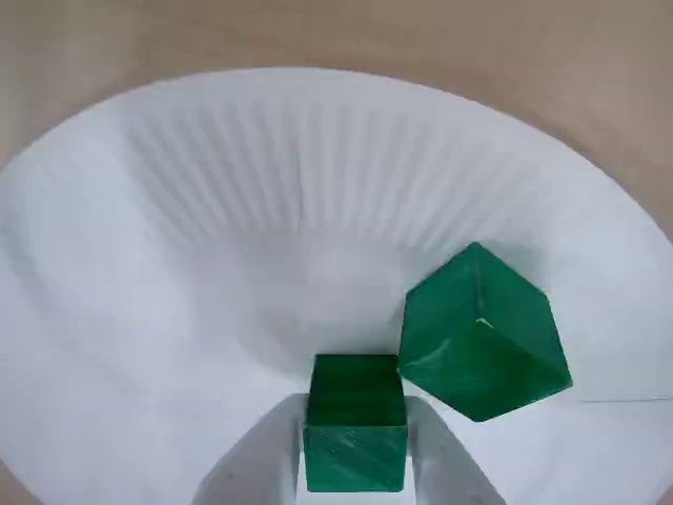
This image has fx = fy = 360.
The white plate at (210, 210) sits 8.9 centimeters from the camera.
Seen from the camera, point (659, 345) lies at a depth of 9.1 centimeters.
Point (157, 102) is at a depth of 7.6 centimeters.
Point (552, 269) lies at roughly 8.6 centimeters from the camera.
